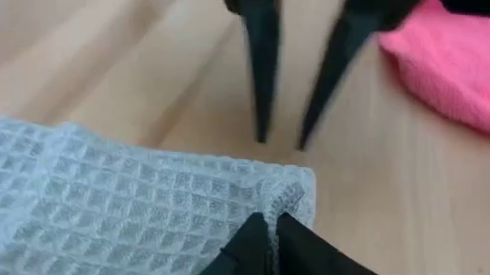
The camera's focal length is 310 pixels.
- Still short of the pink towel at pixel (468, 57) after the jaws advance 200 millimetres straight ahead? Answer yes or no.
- No.
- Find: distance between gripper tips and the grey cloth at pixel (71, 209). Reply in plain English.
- Estimated at 72 millimetres.
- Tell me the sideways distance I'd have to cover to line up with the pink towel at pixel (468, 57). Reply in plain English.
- Around 154 millimetres right.
